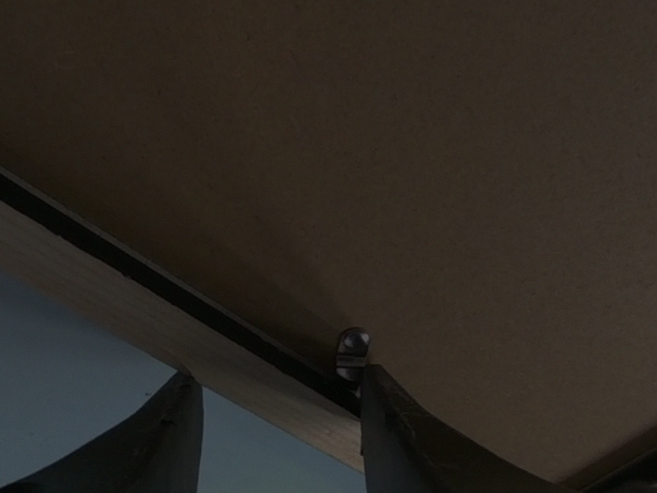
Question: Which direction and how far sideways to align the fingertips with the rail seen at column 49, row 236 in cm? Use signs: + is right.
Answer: -4.5

